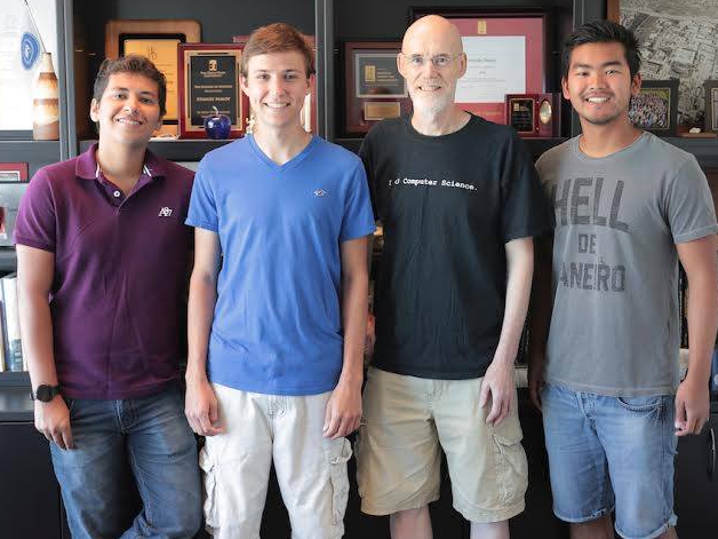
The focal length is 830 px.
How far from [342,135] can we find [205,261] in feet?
2.57

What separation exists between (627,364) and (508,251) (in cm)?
40

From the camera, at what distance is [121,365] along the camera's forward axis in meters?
2.07

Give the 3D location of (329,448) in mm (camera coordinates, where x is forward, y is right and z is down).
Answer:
(1992, -70, 430)

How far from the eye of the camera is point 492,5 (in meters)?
2.65

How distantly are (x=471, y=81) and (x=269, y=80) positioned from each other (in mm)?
886

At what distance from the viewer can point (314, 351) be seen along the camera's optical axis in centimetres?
195

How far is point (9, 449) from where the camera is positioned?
2357 mm

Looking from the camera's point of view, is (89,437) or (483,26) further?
(483,26)

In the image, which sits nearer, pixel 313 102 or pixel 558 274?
pixel 558 274

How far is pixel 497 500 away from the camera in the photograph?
2.08 metres

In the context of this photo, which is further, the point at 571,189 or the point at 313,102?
the point at 313,102

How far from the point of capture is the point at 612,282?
2.02m

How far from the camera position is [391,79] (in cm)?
258

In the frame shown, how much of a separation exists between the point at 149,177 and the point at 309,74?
0.49 metres

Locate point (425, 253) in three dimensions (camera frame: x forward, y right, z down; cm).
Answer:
(204, 17, -4)

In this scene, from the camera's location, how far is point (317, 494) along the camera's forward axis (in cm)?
199

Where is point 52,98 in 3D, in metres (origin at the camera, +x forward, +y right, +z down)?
(2.53, -0.94, -0.52)

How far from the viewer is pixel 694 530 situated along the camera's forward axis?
2443 millimetres

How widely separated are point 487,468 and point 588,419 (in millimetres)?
283

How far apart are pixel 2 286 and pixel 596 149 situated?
5.91 ft
